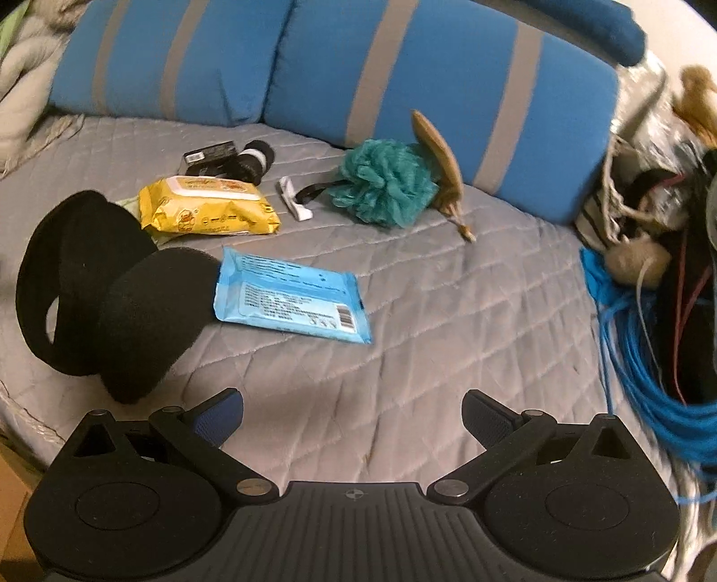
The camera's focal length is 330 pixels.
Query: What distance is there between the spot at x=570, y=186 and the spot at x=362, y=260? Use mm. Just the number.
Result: 401
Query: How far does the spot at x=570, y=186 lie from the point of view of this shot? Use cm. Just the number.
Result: 44.9
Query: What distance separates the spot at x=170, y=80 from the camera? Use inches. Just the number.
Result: 18.0
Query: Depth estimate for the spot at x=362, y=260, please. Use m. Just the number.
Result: 0.345
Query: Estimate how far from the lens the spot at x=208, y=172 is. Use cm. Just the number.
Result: 38.4
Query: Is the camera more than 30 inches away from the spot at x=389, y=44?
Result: No.
